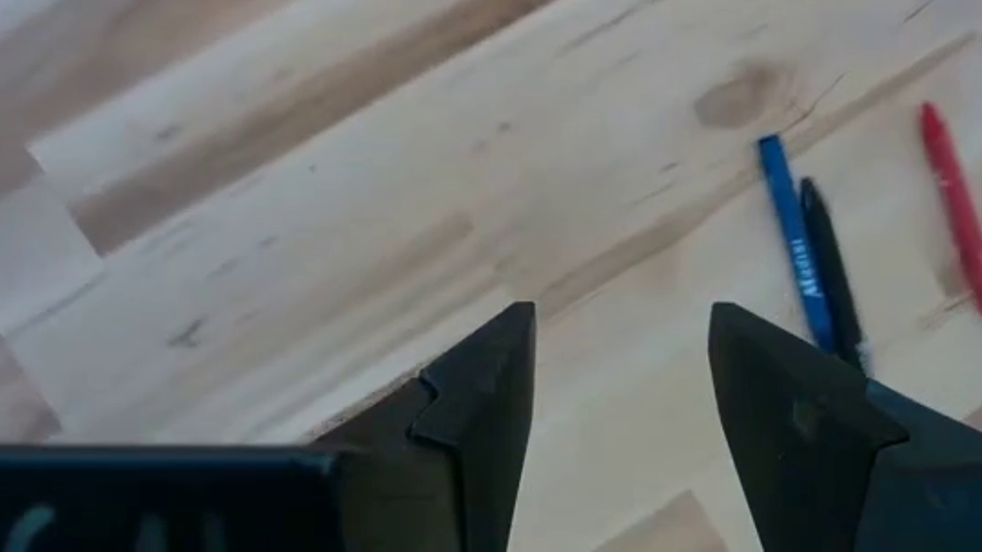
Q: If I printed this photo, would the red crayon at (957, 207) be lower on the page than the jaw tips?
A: no
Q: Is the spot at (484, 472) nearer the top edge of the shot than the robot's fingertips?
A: no
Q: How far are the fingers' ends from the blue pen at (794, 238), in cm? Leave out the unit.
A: 13
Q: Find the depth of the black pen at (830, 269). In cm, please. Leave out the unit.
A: 22
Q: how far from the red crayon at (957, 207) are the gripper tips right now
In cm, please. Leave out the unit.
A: 19
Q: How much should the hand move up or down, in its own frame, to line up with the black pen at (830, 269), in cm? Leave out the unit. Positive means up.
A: -3
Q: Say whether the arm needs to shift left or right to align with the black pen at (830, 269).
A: right
